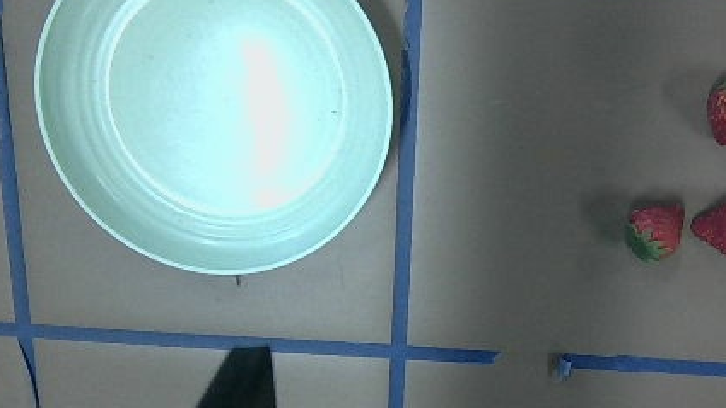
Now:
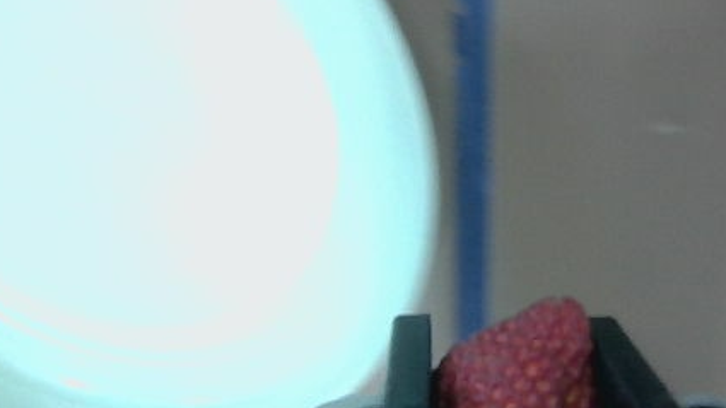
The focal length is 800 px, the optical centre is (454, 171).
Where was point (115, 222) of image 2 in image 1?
[245, 156]
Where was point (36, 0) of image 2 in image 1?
[226, 43]
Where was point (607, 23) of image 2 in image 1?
[483, 56]
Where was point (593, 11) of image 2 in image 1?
[478, 51]
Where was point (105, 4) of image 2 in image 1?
[259, 45]
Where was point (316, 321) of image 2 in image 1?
[348, 199]
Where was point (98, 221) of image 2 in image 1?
[236, 155]
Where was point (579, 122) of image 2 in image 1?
[473, 101]
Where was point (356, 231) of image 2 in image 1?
[371, 150]
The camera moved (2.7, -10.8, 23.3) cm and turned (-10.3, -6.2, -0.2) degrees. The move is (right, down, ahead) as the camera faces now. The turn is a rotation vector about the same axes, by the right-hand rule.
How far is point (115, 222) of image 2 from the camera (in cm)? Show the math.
Same point in image 1: (245, 156)
Lens distortion: small
With the camera's turn undone = (245, 156) rotated by (10.3, 6.2, 0.2) degrees = (333, 11)
Parallax in x = 333 − 115 = 218 px
Pixels from centre = 333 − 454 = -121 px
Depth = (focal length × move right − pixels from centre × move ahead) / parallax = (800 × 2.7 − (-121) × 23.3) / 218 = (2160 − (-2819.3)) / 218 = 4979.3 / 218 = 22.8 cm
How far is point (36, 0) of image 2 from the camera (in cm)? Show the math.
Same point in image 1: (226, 43)
Lens distortion: small
With the camera's turn undone = (226, 43) rotated by (10.3, 6.2, 0.2) degrees = (310, -106)
Parallax in x = 310 − 36 = 274 px
Pixels from centre = 310 − 454 = -144 px
Depth = (focal length × move right − pixels from centre × move ahead) / parallax = (800 × 2.7 − (-144) × 23.3) / 274 = (2160 − (-3355.2)) / 274 = 5515.2 / 274 = 20.1 cm
